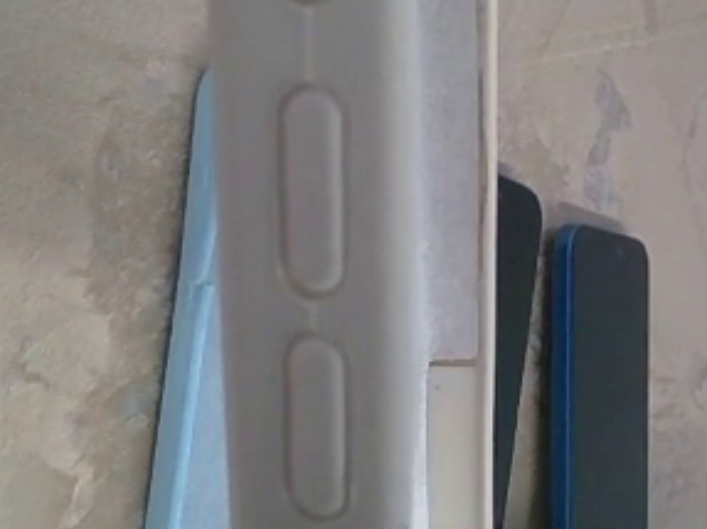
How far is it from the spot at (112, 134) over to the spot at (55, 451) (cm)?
approx 7.5 centimetres
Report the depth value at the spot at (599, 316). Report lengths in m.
Depth: 0.381 metres.
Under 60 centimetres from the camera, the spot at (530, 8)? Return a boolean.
True
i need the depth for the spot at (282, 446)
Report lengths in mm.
About 55 millimetres.
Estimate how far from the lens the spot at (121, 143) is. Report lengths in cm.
22.9 centimetres.
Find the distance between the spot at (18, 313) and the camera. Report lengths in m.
Estimated at 0.207 metres.
